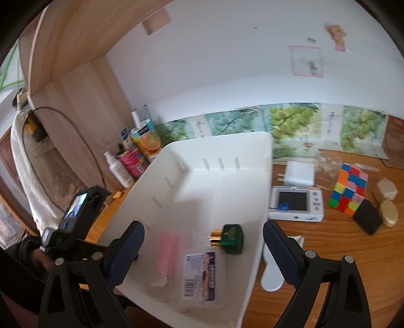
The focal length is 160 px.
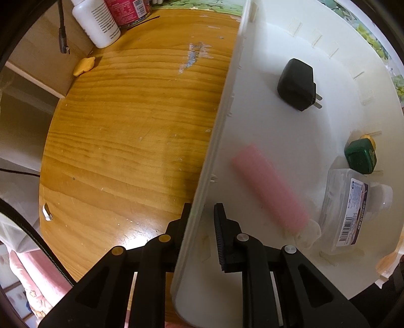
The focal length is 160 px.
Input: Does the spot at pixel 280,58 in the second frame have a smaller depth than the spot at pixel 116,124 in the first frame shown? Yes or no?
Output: yes
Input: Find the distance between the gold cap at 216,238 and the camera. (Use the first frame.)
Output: 0.217 m
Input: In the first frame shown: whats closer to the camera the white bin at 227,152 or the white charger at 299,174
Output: the white charger
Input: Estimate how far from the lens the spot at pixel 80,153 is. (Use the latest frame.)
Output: 0.254 m
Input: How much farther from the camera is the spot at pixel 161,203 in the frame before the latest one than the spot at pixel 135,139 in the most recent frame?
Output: 0.092 m
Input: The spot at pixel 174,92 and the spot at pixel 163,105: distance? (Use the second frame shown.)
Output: 0.033 m
